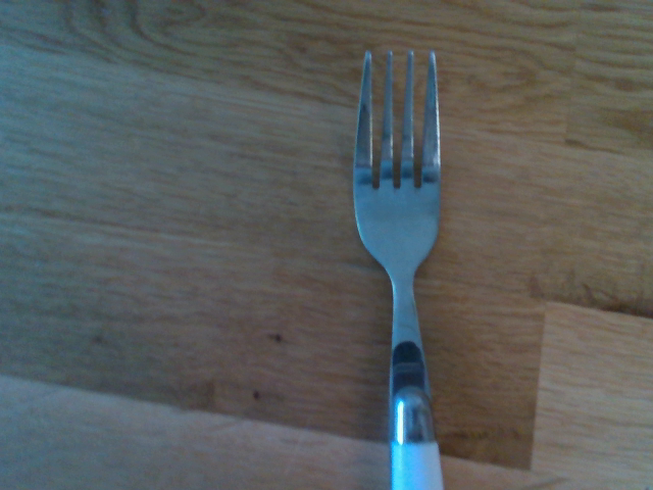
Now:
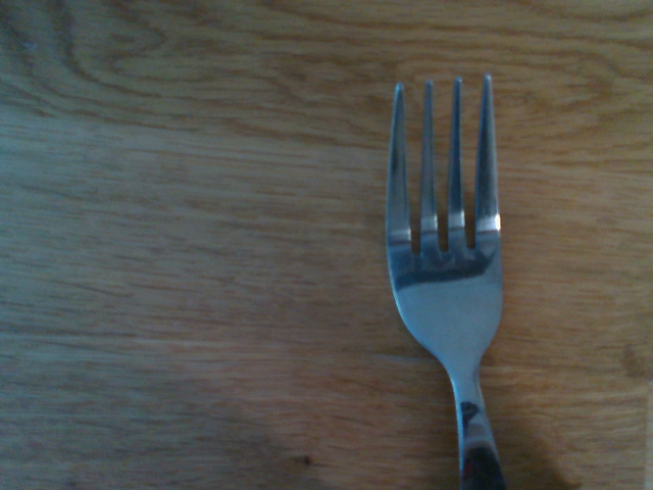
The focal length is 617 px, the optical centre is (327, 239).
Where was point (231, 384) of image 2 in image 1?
[226, 273]
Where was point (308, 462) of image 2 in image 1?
[279, 339]
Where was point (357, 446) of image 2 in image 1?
[317, 328]
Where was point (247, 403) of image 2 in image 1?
[237, 289]
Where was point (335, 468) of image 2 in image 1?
[298, 342]
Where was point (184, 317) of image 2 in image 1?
[196, 221]
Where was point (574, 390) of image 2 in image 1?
[487, 302]
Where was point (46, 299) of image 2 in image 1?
[95, 197]
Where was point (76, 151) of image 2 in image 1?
[128, 91]
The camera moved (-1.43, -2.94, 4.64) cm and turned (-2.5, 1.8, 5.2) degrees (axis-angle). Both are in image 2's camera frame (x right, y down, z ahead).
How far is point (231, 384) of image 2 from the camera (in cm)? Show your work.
Match in image 1: (226, 273)
Lens distortion: small
Without the rotation = (226, 273) rotated by (2.5, -1.8, -5.2) degrees = (209, 256)
Parallax in y = 256 - 384 = -128 px
Pixels from centre = 256 - 239 = 17 px
Depth = (focal length * move down - pixels from centre * move ahead) / parallax = (617 * (-2.94) - 17 * 4.64) / (-128) = (-1813.98 - 78.88) / (-128) = -1892.86 / (-128) = 14.8 cm
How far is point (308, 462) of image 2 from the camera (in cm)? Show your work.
Match in image 1: (279, 339)
Lens distortion: small
Without the rotation = (279, 339) rotated by (2.5, -1.8, -5.2) degrees = (268, 317)
Parallax in y = 317 - 462 = -145 px
Pixels from centre = 317 - 239 = 78 px
Depth = (focal length * move down - pixels from centre * move ahead) / parallax = (617 * (-2.94) - 78 * 4.64) / (-145) = (-1813.98 - 361.92) / (-145) = -2175.9 / (-145) = 15.0 cm
